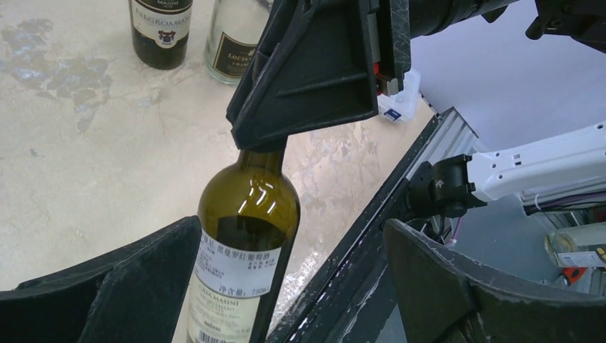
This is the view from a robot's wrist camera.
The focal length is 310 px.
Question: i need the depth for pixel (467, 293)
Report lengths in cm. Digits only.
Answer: 7.3

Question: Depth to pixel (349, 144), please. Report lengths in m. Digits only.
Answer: 0.578

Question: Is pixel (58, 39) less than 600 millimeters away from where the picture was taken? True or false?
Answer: true

